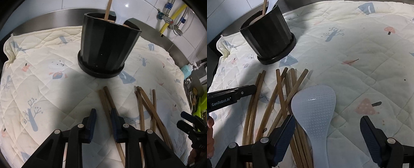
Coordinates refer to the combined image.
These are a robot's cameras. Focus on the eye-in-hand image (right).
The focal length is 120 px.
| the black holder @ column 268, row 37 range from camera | 222 mm. |
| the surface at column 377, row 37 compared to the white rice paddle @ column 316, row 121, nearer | The white rice paddle @ column 316, row 121. |
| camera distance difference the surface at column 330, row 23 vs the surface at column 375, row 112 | 149 mm. |
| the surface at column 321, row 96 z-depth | 171 mm. |
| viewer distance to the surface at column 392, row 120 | 121 mm. |
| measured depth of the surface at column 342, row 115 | 152 mm. |
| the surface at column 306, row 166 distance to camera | 126 mm. |
